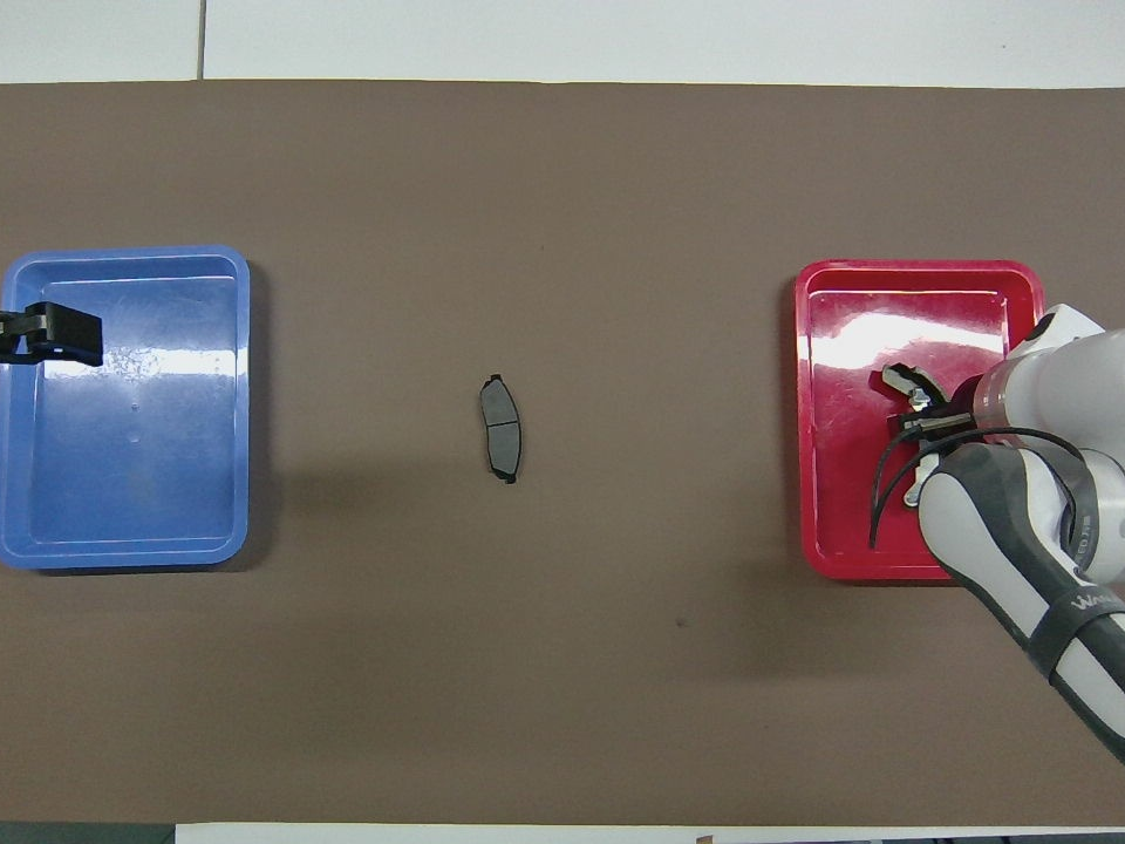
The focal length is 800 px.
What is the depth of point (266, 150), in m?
0.89
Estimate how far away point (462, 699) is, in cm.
82.4
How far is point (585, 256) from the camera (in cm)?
87.9
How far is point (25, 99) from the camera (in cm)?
90.8
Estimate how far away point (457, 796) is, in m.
0.81
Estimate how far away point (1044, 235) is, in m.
0.88
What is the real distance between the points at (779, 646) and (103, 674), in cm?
69.6
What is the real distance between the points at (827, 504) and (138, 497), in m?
0.72
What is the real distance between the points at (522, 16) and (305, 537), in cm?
63.0
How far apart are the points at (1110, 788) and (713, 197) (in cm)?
73.3
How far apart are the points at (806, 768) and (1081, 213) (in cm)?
66.8
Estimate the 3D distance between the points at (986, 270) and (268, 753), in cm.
90.1
